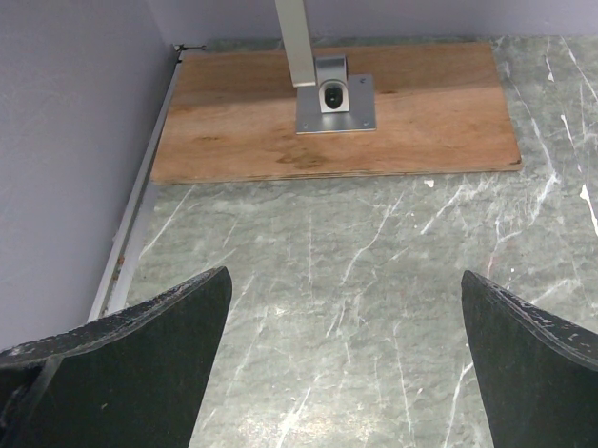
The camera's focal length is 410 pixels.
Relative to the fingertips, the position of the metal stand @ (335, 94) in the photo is higher.
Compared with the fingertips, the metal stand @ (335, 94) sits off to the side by 0.027m to the left.
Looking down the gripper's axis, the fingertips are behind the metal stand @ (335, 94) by 0.351m.
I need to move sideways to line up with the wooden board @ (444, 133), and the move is 0.105m to the right.
